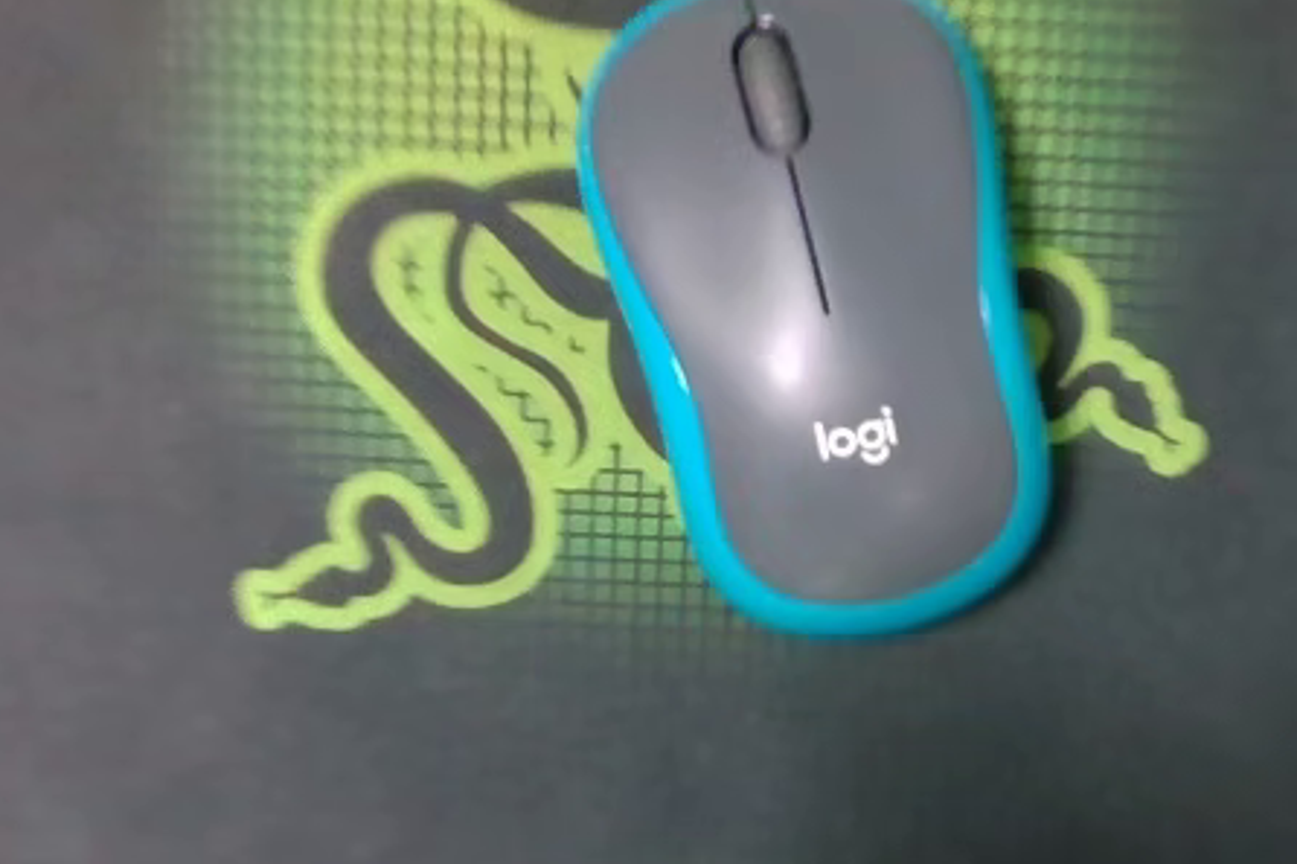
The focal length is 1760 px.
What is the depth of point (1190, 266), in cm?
27.1
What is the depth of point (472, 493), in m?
0.27
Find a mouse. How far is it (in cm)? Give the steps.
Pixel: (786, 135)
Edges: (628, 334), (1012, 268)
Apparent size = √((1012 - 628)² + (334 - 268)²) = 390 px
Actual size ≈ 5.4 cm
Distance from the camera = focal length · actual size / apparent size = 1760 · 5.4 / 390 = 24.4 cm
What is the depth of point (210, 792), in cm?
28.3
